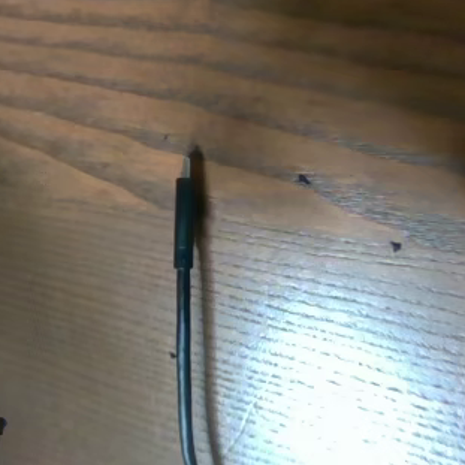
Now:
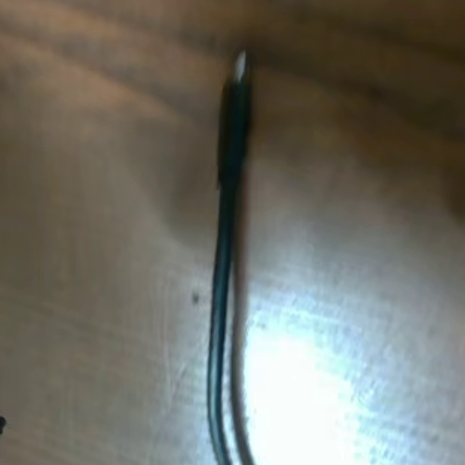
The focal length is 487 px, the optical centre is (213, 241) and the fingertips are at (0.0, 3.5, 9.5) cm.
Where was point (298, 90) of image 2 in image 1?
[242, 178]
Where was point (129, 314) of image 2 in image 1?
[120, 367]
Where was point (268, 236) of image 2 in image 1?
[229, 302]
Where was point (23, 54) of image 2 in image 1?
[19, 154]
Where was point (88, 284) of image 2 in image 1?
[85, 342]
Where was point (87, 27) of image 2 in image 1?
[67, 131]
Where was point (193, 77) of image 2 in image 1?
[154, 169]
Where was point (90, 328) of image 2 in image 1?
[88, 378]
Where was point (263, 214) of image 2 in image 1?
[223, 283]
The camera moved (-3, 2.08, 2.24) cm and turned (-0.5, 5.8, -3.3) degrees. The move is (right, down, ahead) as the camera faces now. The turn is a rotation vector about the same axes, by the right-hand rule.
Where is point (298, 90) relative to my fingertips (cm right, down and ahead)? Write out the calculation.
Same point in image 1: (242, 178)
Lens distortion: small
With the camera's turn undone = (242, 178) rotated by (0.5, -5.8, 3.3) degrees = (196, 174)
Parallax in x = 196 - 298 = -102 px
Pixels from centre = 196 - 213 = -17 px
Depth = (focal length * move right - pixels from centre * move ahead) / parallax = (487 * (-3) - (-17) * 2.24) / (-102) = (-1461 - (-38.08)) / (-102) = -1422.92 / (-102) = 14.0 cm
Right of the camera = (x - centre x) * depth / focal length = (298 - 213) * 14.0 / 487 = 2.4 cm
Down from the camera = (y - centre y) * depth / focal length = (90 - 241) * 14.0 / 487 = -4.3 cm
From the fingertips = (right, down, depth) - fingertips = (2.4, -4.3, 14.0) - (0.0, 3.5, 9.5) = (2.4, -7.8, 4.5) cm
If I closed now, would that point be between the fingertips? no
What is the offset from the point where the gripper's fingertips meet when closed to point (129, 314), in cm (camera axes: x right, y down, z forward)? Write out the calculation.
Same point in image 1: (120, 367)
Lens distortion: small
With the camera's turn undone = (120, 367) rotated by (0.5, -5.8, 3.3) degrees = (61, 359)
Parallax in x = 61 - 129 = -68 px
Pixels from centre = 61 - 213 = -152 px
Depth = (focal length * move right - pixels from centre * move ahead) / parallax = (487 * (-3) - (-152) * 2.24) / (-68) = (-1461 - (-340.48)) / (-68) = -1120.52 / (-68) = 16.5 cm
Right of the camera = (x - centre x) * depth / focal length = (129 - 213) * 16.5 / 487 = -2.8 cm
Down from the camera = (y - centre y) * depth / focal length = (314 - 241) * 16.5 / 487 = 2.5 cm
From the fingertips = (right, down, depth) - fingertips = (-2.8, 2.5, 16.5) - (0.0, 3.5, 9.5) = (-2.8, -1.0, 7.0) cm
If I closed now, would that point be between the fingertips? no
